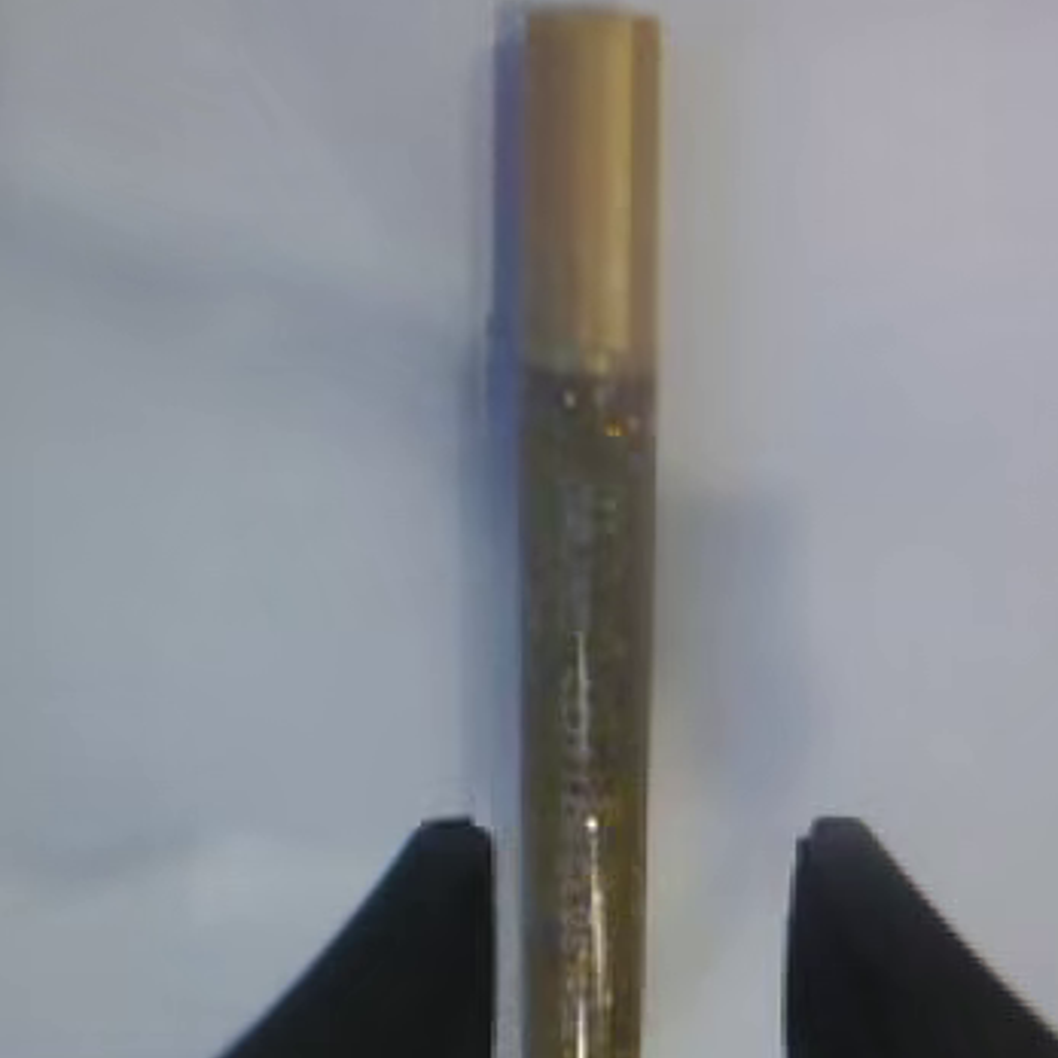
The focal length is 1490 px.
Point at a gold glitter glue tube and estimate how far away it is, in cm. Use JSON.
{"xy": [586, 56], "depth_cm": 13.4}
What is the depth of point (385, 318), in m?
0.149
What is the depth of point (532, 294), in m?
0.142
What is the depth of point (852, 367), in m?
0.155
